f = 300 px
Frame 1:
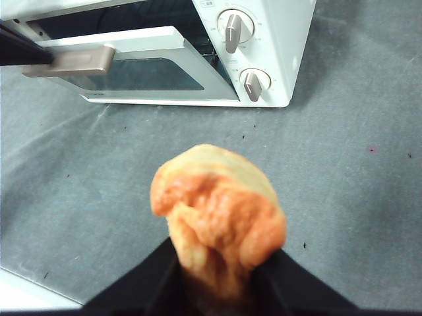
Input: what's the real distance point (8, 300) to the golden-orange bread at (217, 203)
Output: 47.6 cm
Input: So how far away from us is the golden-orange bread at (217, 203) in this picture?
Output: 8.0 cm
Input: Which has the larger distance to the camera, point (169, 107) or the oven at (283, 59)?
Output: point (169, 107)
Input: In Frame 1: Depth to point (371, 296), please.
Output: 27.0 cm
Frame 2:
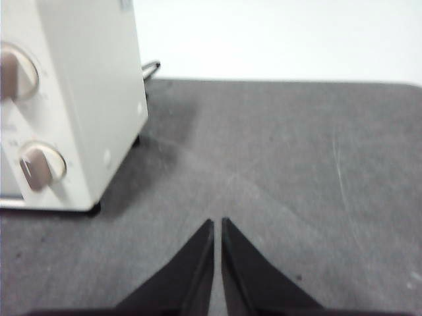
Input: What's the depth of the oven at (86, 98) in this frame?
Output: 24.9 cm
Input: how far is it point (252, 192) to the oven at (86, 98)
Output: 19.8 cm
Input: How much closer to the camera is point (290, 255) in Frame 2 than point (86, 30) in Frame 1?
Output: 21.4 cm
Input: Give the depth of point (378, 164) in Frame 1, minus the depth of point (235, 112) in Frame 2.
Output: -21.4 cm
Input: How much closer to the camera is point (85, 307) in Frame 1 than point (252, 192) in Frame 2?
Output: 27.4 cm
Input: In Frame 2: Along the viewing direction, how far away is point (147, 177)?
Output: 36.2 cm
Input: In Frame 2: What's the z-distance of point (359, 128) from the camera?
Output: 48.5 cm
